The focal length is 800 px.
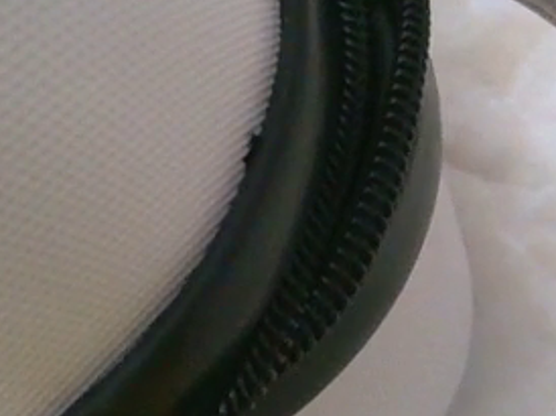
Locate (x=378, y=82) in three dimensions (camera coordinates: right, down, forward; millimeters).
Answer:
(11, -14, 94)

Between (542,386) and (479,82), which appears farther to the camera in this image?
(479,82)

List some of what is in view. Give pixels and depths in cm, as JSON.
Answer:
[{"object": "black zipper", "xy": [352, 199], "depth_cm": 8.9}]

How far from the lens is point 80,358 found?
7.9cm

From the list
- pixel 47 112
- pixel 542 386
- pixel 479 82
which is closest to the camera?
pixel 47 112

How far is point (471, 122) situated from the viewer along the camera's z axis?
21.2 cm

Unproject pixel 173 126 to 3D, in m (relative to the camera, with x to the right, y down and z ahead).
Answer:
(-0.010, -0.008, 0.078)

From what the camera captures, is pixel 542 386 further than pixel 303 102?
Yes

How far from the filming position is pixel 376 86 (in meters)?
0.094

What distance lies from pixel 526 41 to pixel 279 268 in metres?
0.156

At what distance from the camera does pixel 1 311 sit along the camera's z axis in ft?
0.237

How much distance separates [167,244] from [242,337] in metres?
0.013

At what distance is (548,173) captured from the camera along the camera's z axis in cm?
19.7

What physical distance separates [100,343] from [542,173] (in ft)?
0.474

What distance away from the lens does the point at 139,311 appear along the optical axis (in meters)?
0.081

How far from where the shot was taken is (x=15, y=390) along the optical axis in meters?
0.077

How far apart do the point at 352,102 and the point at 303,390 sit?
0.108ft

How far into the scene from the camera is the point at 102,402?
0.264 ft
